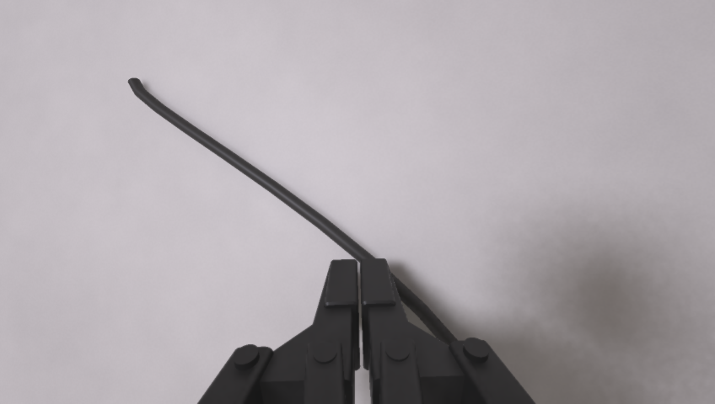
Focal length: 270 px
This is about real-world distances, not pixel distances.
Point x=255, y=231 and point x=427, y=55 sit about 9 cm from each other.
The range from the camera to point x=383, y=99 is 10 cm.
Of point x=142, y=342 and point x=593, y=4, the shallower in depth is point x=593, y=4.
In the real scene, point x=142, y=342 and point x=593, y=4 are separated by 21 cm, point to point.
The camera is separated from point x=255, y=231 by 11 cm.
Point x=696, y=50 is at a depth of 8 cm.
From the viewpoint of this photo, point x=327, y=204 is 10 cm away.
